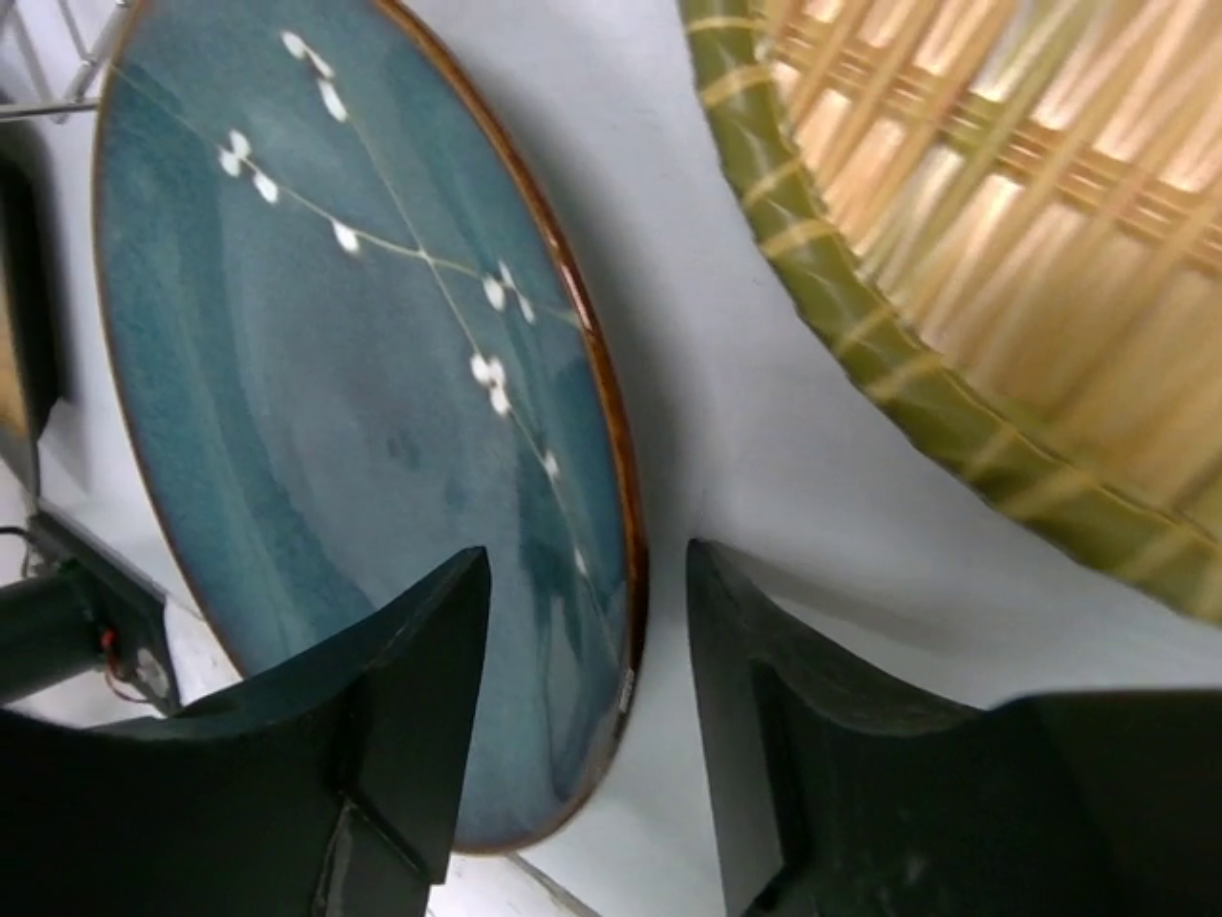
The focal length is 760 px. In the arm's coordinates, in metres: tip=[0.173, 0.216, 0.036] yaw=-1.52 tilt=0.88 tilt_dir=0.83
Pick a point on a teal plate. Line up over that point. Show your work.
Teal plate: at (325, 325)
Going straight down, the gripper lands at: (588, 561)
Error right in the image ≈ -0.087 m
Error up in the image ≈ 0.040 m
Image right, in the arm's axes = (cos(yaw), sin(yaw)) = (cos(-1.52), sin(-1.52)) = (0.051, -0.999)
Image up, in the arm's axes = (-sin(yaw), cos(yaw)) = (0.999, 0.051)
Move = error right × image right + error up × image up = -0.087 × (0.051, -0.999) + 0.040 × (0.999, 0.051) = (0.036, 0.089) m
Goal = tip + move = (0.173, 0.216) + (0.036, 0.089) = (0.209, 0.305) m
Length of the move = √(0.036² + 0.089²) = 0.096 m
Lined up before the move (within 0.02 m)? 0.096 ≥ 0.02, so no
